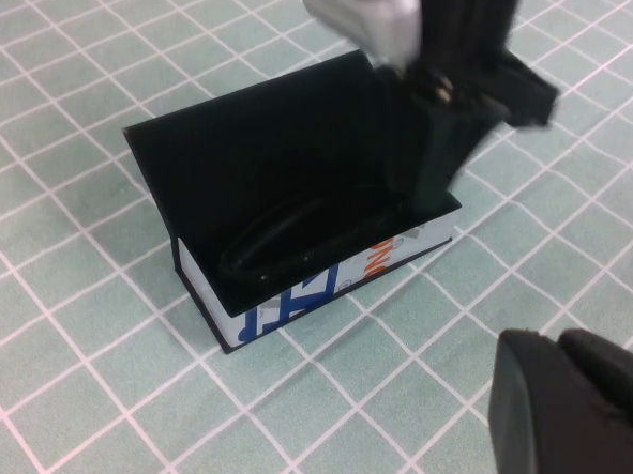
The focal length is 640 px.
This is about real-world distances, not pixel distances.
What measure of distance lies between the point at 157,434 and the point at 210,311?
0.072m

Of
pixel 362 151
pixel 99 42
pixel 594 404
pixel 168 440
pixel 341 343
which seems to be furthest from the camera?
pixel 99 42

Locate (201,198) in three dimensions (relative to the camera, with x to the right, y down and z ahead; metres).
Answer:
(-0.063, -0.021, 0.356)

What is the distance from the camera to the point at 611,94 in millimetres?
536

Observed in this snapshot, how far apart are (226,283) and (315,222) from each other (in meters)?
0.071

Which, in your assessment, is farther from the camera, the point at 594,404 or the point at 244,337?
the point at 244,337

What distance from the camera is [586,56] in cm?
56.6

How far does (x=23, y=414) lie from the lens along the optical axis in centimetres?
33.2

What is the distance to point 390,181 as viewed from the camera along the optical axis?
394 millimetres

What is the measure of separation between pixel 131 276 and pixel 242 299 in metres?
0.089

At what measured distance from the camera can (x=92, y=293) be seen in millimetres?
379

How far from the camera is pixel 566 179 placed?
1.551 feet

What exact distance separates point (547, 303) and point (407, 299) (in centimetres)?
8.7

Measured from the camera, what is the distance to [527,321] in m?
0.395

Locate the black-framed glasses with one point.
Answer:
(295, 240)

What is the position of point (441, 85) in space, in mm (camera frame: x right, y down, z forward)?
(59, -72, 311)

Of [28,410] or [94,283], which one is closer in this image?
[28,410]

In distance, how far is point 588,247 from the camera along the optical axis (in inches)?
17.14
